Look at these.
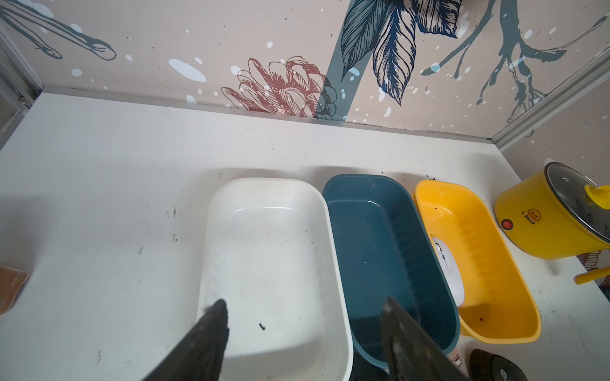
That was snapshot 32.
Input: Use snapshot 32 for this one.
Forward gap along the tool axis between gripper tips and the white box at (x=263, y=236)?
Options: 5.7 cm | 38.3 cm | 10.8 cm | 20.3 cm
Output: 20.3 cm
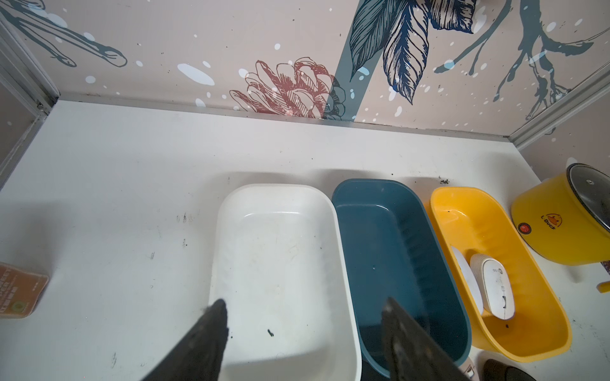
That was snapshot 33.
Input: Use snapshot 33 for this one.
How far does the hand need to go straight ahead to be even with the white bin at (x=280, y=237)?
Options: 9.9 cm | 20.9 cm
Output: 20.9 cm
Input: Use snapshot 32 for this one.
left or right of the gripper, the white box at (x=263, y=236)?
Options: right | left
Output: left
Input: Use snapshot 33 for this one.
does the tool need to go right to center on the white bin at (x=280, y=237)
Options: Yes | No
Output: No
